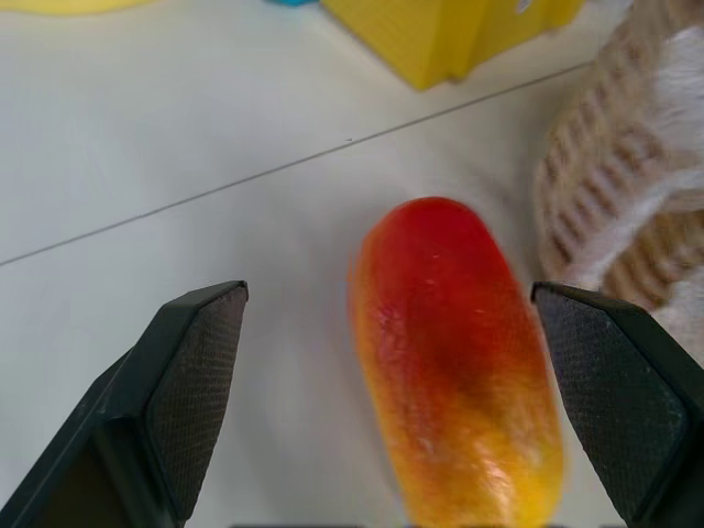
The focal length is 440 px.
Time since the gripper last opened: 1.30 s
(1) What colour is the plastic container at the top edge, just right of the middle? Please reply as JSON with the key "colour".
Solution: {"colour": "yellow"}
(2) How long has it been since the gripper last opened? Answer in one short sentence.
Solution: It has been 1.30 s since the gripper last opened.
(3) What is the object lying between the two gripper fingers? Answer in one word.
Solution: Mango
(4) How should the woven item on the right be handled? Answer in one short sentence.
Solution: Hold it gently so its woven sides don't get crushed.
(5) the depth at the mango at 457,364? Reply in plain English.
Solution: From the lens, the mango at 457,364 is about 116 mm away.
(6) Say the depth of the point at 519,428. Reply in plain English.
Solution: The distance from the camera to the point at 519,428 is 110 mm.
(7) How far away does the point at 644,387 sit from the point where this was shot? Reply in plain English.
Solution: The range from the camera to the point at 644,387 is 65 mm.
